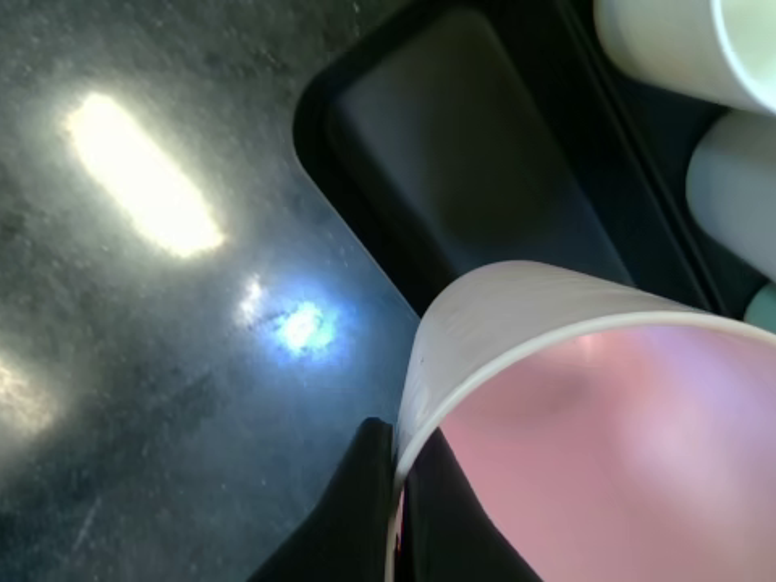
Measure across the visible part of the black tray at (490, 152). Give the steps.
Physical size ≈ 15.5 cm
Opposite edges: (297, 152), (687, 158)
Apparent size = √((687 - 297)² + (158 - 152)²) = 390 px
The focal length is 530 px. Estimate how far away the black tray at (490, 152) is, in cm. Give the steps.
Distance from the camera = focal length · physical size / apparent size = 530 · 15.5 / 390 = 21.1 cm
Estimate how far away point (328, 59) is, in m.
0.19
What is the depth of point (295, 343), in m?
0.22
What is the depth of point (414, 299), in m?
0.22
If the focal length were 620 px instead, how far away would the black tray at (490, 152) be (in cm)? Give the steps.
Distance from the camera = focal length · physical size / apparent size = 620 · 15.5 / 390 = 24.6 cm
